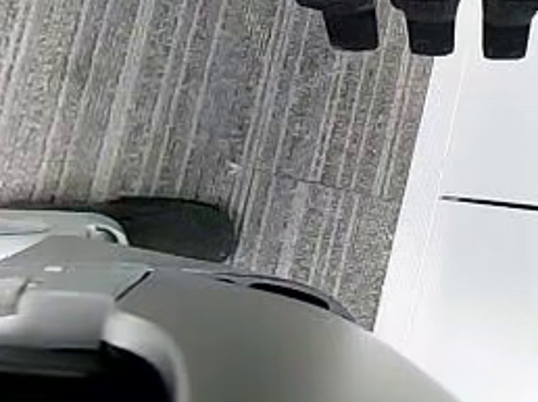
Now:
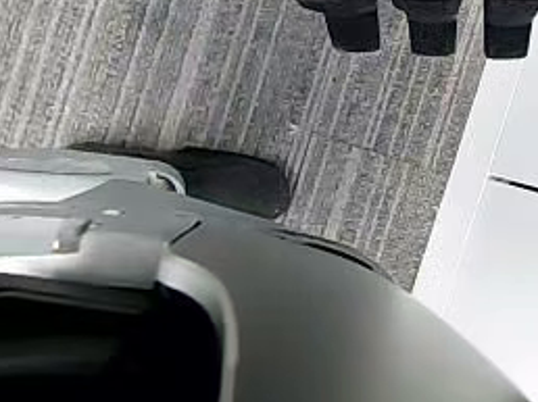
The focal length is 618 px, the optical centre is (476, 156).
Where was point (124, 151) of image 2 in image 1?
[53, 206]
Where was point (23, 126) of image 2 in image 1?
out of view
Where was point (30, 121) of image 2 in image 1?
out of view
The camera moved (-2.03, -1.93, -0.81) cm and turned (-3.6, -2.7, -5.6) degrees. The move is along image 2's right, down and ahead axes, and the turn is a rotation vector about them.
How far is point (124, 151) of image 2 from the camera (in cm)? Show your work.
Same point in image 1: (53, 206)
Lens distortion: small
Without the rotation = (53, 206) rotated by (3.6, 2.7, 5.6) degrees = (94, 127)
Disparity in x = 94 - 124 = -30 px
Pixels from centre = 94 - 476 = -382 px
Depth = (focal length * move right - pixels from centre * move ahead) / disparity = (618 * (-2.03) - (-382) * (-0.81)) / (-30) = (-1254.54 - 309.42) / (-30) = -1563.96 / (-30) = 52.1 cm
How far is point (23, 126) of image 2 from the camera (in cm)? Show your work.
Same point in image 1: out of view, so can't triangulate
Depth by eye ≈ 49.6 cm
